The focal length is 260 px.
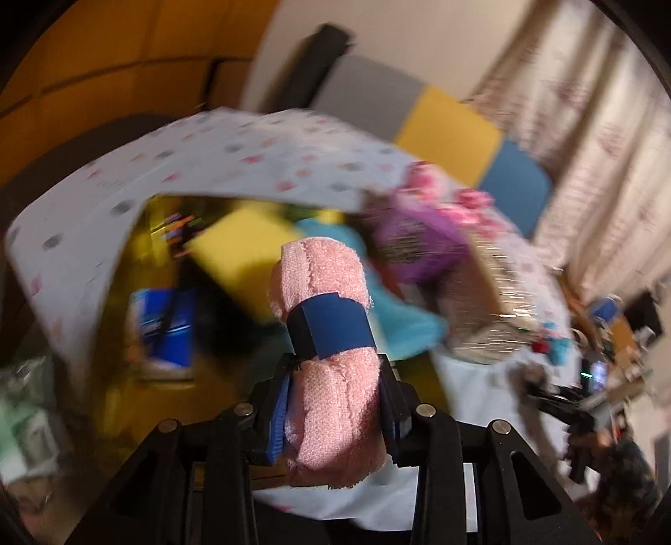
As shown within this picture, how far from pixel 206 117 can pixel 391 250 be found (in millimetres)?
629

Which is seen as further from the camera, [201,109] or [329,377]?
[201,109]

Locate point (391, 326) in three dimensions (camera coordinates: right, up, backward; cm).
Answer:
(4.8, -2.7, -20.5)

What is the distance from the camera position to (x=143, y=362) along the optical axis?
14.2 cm

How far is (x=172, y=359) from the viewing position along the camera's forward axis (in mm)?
155

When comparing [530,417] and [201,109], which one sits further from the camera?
[201,109]

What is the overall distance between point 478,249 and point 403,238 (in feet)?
0.40

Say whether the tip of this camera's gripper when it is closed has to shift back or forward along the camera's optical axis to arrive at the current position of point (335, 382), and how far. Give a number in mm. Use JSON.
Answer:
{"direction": "back", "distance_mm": 40}

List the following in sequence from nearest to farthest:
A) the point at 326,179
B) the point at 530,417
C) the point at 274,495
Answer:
the point at 274,495 < the point at 530,417 < the point at 326,179

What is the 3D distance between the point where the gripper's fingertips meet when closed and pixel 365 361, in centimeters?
3.6

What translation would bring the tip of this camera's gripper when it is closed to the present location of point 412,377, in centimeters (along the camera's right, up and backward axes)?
(7.7, -4.6, -10.1)

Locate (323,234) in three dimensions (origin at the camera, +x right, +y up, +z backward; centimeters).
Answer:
(-0.9, 6.3, -27.1)

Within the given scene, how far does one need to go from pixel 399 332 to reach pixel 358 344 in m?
0.11

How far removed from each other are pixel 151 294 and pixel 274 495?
0.20 meters

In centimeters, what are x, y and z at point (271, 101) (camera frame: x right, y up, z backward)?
(-32.8, 102.4, -107.2)

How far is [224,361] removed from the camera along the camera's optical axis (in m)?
0.20

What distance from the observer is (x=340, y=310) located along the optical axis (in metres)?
0.11

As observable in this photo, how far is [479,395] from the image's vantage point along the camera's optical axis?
29.6 cm

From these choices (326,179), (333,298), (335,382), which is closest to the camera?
(335,382)

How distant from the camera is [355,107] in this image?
32.29 inches

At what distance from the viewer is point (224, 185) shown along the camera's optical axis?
359 mm

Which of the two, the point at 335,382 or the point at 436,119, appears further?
the point at 436,119

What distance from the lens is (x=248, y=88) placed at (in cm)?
102.6

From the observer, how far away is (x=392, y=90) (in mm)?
762

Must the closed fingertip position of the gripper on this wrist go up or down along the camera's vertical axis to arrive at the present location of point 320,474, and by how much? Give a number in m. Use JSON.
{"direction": "down", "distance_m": 0.031}

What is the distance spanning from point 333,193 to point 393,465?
0.43m

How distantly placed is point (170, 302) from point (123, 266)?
2.57 inches
